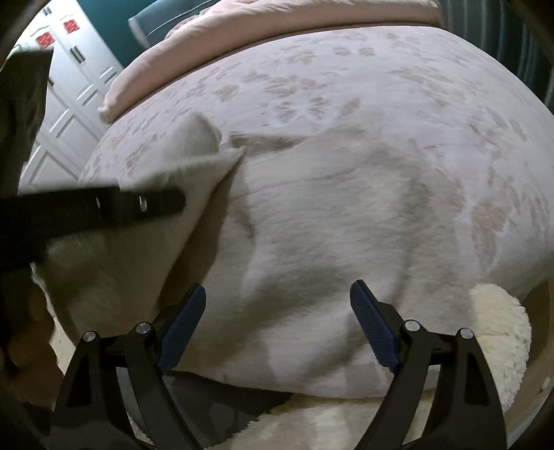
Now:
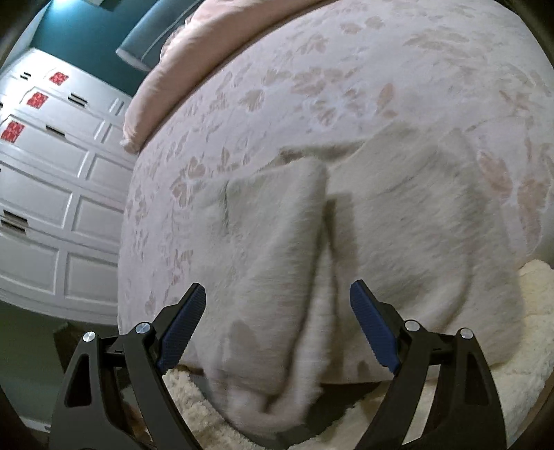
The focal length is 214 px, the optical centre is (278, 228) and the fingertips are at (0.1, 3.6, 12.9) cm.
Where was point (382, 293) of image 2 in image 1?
[295, 278]
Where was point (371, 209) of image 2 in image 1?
[300, 194]
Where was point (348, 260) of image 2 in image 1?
[260, 236]
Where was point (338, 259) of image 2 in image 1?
[251, 235]
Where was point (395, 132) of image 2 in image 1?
[345, 131]
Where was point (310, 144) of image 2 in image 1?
[259, 133]
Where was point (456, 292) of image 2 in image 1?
[387, 292]
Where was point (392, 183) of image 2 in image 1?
[329, 172]
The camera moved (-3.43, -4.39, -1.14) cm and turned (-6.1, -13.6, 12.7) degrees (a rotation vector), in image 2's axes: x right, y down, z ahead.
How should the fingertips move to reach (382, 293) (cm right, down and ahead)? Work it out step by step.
Same point in image 1: (295, 278)
Lens distortion: too large to triangulate
Estimated depth ≈ 16.8 cm
Right of the camera ≈ 9.2 cm
Down from the camera ≈ 5.8 cm
From the fingertips = (right, down, depth) - fingertips = (9.2, 5.8, 16.8) - (0.1, 3.6, 12.9) = (9.1, 2.2, 3.9) cm
Would closing now pinch that exact spot? no
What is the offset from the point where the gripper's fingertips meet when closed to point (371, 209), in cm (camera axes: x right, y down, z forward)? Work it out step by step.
Same point in image 1: (300, 194)
Lens distortion: small
Corrected for the turn = (300, 194) rotated by (6.1, 13.6, -12.7) degrees = (343, 158)
Disparity in y = 158 - 209 = -51 px
Pixels from centre = 158 - 228 = -70 px
Depth = (focal length · move down - pixels from centre · move ahead) / disparity = (214 · (-4.39) - (-70) · (-1.14)) / (-51) = (-939.46 - 79.8) / (-51) = -1019.26 / (-51) = 20.0 cm
Right of the camera ≈ 9.3 cm
Down from the camera ≈ -1.9 cm
From the fingertips = (right, down, depth) - fingertips = (9.3, -1.9, 20.0) - (0.1, 3.6, 12.9) = (9.2, -5.5, 7.1) cm
Would closing now pinch that exact spot? no
